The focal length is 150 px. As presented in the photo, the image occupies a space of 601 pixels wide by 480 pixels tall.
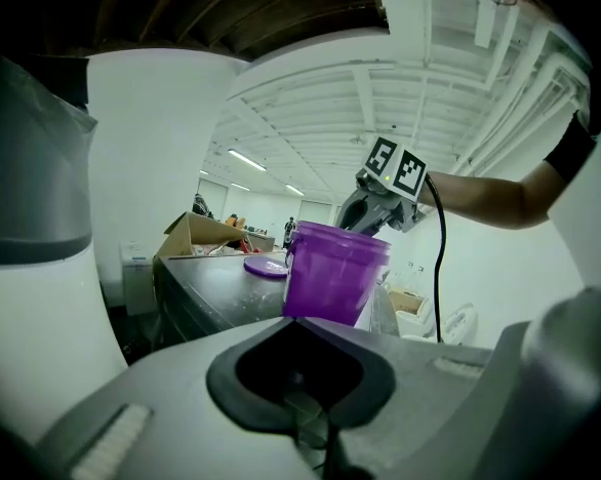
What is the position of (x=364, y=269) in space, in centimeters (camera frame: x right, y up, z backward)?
(8.6, -3.9, -19.9)

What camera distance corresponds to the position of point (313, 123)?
2.058 metres

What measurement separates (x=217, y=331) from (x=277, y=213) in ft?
17.300

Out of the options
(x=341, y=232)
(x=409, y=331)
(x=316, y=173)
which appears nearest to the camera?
(x=341, y=232)

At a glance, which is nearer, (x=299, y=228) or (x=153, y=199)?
(x=299, y=228)

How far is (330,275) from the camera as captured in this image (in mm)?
196

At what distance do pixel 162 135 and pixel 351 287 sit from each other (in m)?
1.407

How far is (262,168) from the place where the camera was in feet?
12.542

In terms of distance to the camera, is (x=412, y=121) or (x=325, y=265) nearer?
(x=325, y=265)

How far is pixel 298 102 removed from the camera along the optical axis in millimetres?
1648

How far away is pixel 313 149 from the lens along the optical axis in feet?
9.379

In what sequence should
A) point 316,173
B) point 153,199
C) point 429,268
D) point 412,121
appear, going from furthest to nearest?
point 316,173 → point 429,268 → point 412,121 → point 153,199

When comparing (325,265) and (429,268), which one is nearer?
(325,265)

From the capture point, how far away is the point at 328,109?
5.513ft

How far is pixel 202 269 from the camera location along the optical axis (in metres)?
0.335

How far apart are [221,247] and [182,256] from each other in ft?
1.792

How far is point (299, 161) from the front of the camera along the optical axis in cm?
342.3

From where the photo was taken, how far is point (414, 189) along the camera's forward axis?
18.9cm

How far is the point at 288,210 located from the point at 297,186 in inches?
35.51

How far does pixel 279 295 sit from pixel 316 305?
0.140 metres

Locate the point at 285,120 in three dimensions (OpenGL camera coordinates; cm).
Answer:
(-21.5, 190.4, -210.0)

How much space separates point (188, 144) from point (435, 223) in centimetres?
455.0

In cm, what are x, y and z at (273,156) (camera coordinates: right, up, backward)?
(-64.4, 204.0, -346.3)
